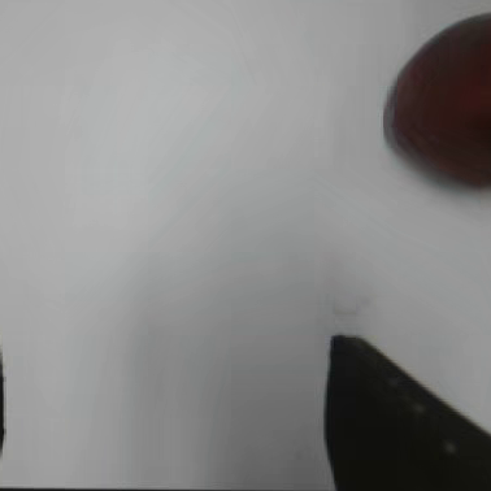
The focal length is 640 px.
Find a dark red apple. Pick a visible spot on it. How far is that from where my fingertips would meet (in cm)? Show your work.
Where the fingertips would meet: pixel (163, 384), depth ≈ 12.0 cm
Dark red apple: pixel (476, 101), depth ≈ 23.8 cm
Ahead = object depth − fingertip depth = 23.8 − 12.0 = 11.8 cm
Right of the fingertips ≈ 11.8 cm
Down from the fingertips ≈ -7.3 cm
Distance = √(ahead² + right² + down²) = √(11.8² + 11.8² + (-7.3)²) = 18.2 cm
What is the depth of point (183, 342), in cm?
30.9
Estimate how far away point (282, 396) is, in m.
0.30
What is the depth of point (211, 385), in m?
0.31
